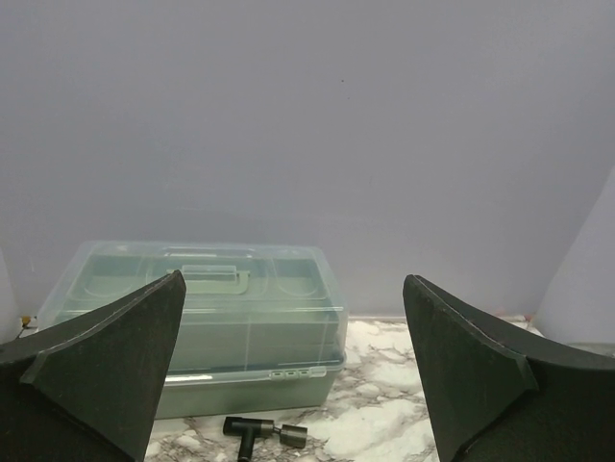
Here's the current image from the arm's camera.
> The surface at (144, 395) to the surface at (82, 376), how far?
It's about 36 millimetres.
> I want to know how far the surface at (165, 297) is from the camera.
Roughly 129 millimetres.
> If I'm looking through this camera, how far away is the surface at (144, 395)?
Around 112 millimetres.
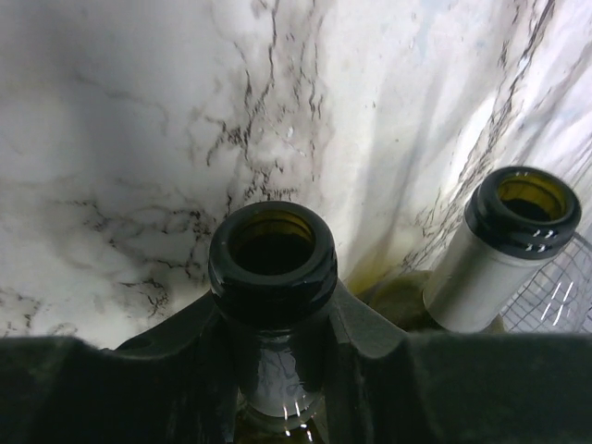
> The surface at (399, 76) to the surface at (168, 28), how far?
It's about 74 millimetres.
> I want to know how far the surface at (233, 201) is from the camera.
Roughly 122 millimetres.
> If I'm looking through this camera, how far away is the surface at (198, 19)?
Around 79 millimetres.
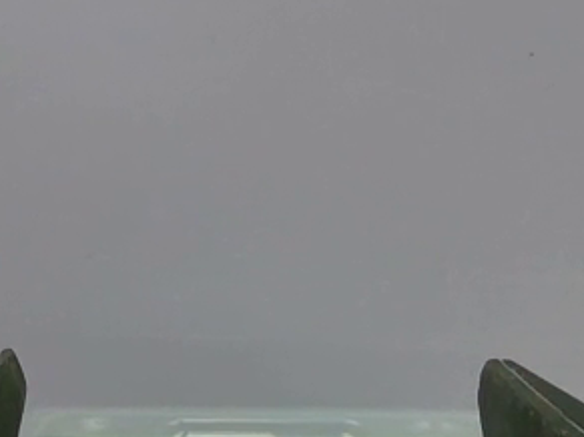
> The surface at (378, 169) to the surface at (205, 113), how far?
It's about 147 millimetres.
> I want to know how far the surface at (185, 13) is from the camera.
Roughly 614 millimetres.
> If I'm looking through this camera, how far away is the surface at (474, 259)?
Around 672 millimetres.
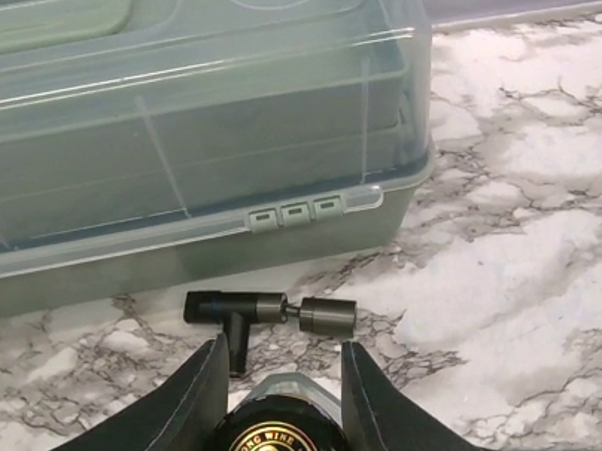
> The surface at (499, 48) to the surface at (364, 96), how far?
It's about 315 millimetres.
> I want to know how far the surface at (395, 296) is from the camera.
Roughly 442 millimetres.
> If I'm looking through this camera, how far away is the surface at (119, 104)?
Around 290 millimetres.
